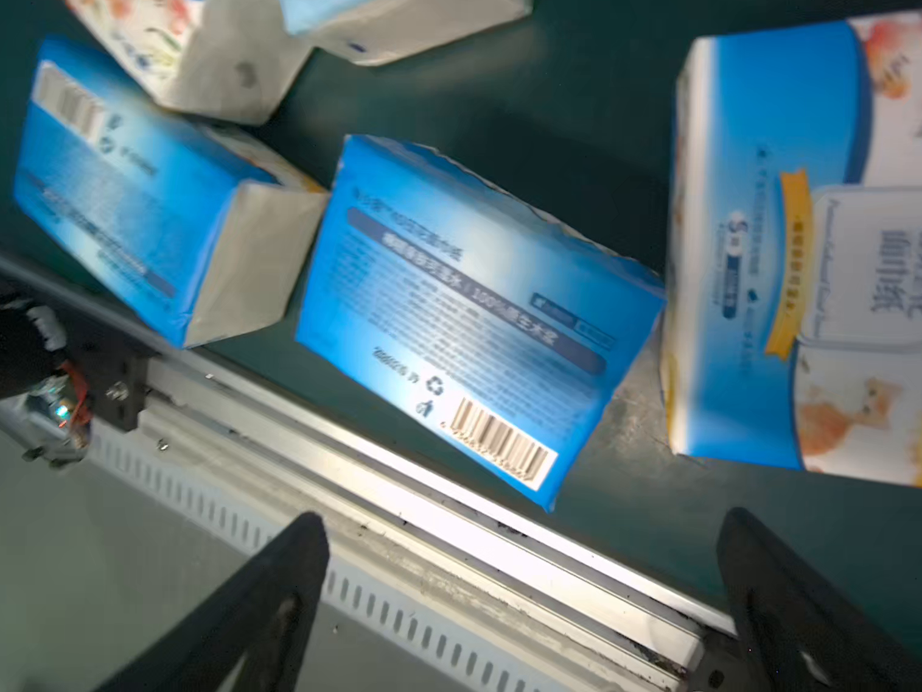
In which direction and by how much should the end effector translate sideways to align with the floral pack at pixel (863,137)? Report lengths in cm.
right by 10.0 centimeters
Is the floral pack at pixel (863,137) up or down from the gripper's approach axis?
up
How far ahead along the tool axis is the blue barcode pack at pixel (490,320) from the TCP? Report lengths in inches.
2.9 inches
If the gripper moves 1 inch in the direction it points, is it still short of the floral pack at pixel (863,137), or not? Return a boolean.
true
